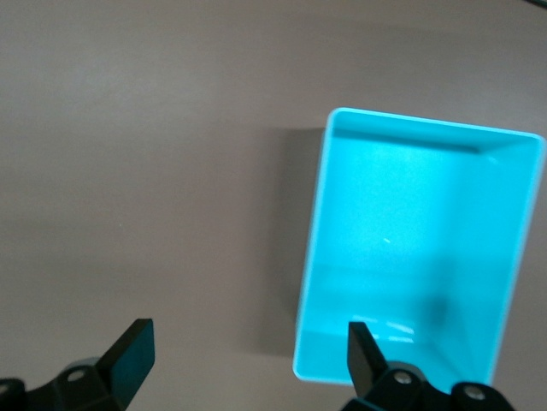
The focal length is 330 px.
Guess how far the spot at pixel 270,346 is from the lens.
449 millimetres.
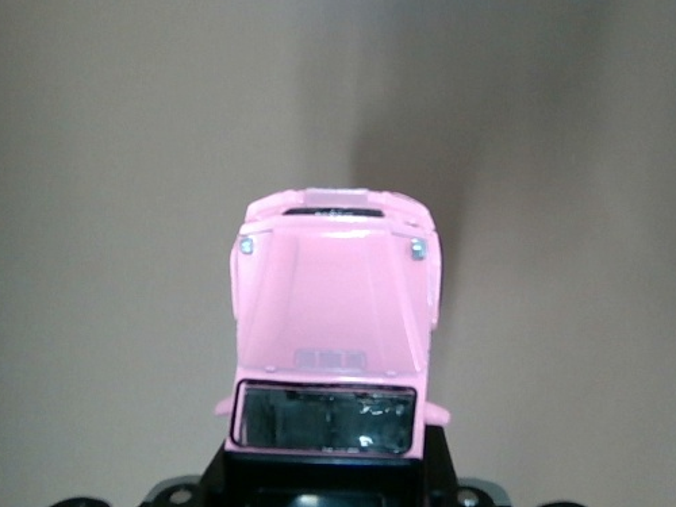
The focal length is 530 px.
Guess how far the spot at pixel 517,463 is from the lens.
289 millimetres.
